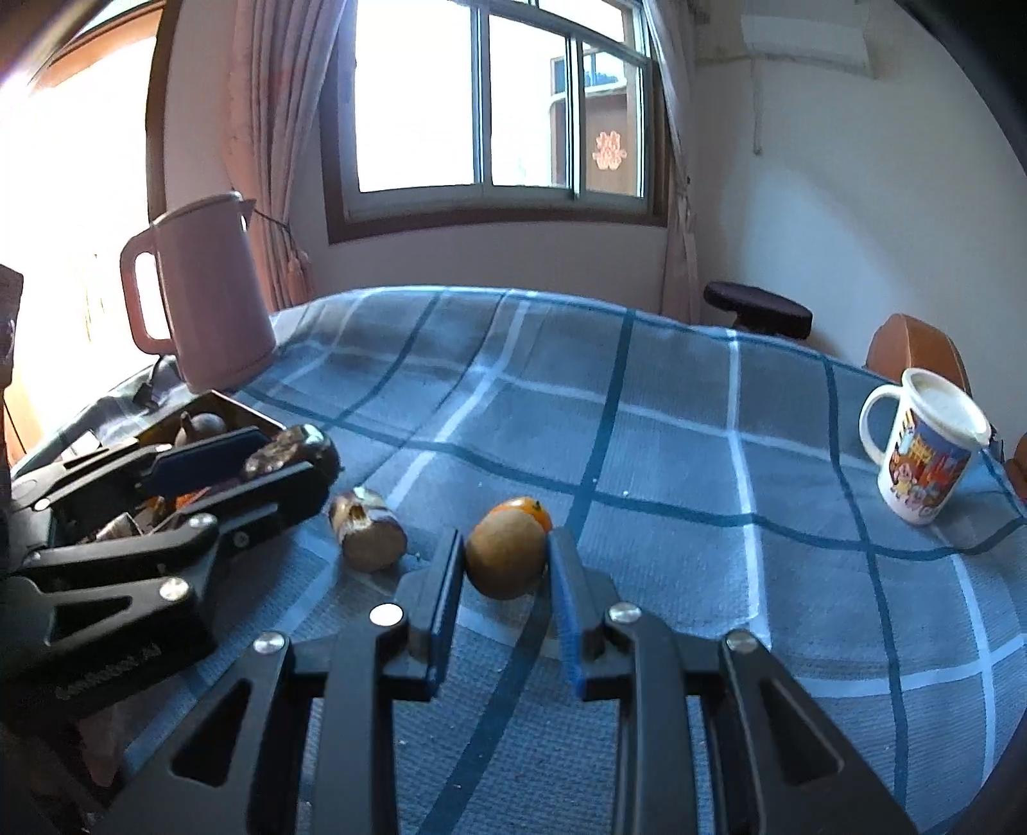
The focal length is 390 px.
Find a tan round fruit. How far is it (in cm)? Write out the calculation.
Position in the image: (504, 552)
Edge pixels: (506, 510), (506, 599)
Span in pixels = 599 - 510 = 89 px
True span ≈ 2.8 cm
Distance from the camera = focal length · true span / span in pixels = 390 · 2.8 / 89 = 12.3 cm
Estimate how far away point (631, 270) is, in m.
1.920
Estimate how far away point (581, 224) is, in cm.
157.2
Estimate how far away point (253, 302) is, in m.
0.380
